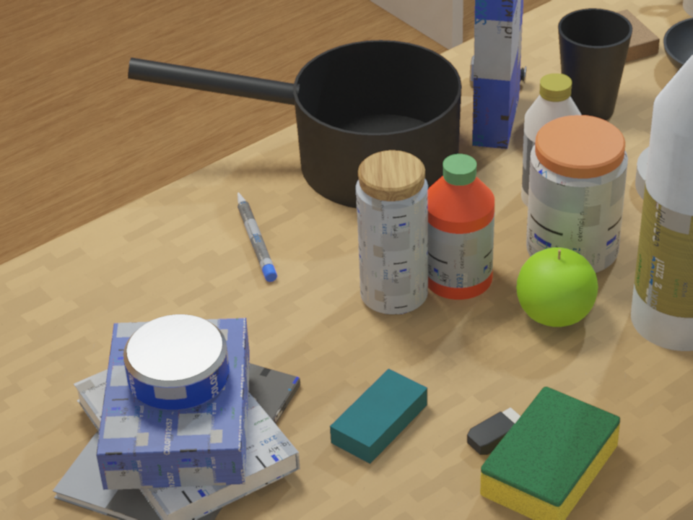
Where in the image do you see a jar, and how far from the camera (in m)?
[577,188], 1.430 m

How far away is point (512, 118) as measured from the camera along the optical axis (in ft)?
5.523

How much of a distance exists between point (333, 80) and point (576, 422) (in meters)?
0.522

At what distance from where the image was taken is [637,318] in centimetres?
143.6

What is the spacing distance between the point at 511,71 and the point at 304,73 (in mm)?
212

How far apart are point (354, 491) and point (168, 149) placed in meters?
2.021

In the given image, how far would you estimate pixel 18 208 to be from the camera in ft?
10.228

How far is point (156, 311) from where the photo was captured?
1.487m

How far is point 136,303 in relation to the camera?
4.911 ft

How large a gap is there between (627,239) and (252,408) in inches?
17.03

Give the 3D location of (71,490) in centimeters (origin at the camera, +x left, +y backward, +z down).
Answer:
(22.8, -130.8, 19.0)

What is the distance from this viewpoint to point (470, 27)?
3566 millimetres

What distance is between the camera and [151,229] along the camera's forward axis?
1.582 m

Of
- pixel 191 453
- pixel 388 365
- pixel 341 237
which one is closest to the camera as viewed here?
pixel 191 453

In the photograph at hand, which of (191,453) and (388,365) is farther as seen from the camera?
(388,365)

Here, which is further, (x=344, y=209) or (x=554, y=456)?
(x=344, y=209)

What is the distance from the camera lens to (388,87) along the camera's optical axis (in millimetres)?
1690

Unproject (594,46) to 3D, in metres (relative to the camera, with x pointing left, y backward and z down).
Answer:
(-0.254, -1.619, -0.218)

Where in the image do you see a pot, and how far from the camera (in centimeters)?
(351, 102), 169.7 centimeters
